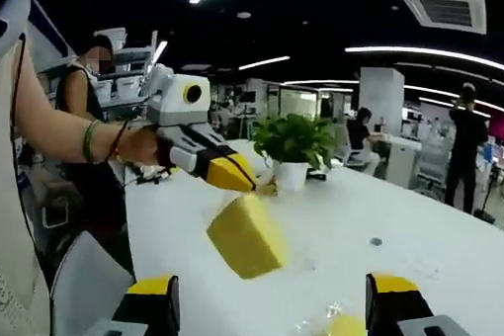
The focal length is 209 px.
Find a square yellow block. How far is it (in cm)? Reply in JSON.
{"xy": [246, 236], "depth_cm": 21.6}
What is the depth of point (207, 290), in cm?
38.0
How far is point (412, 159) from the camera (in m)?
2.547
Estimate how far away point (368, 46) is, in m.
3.153
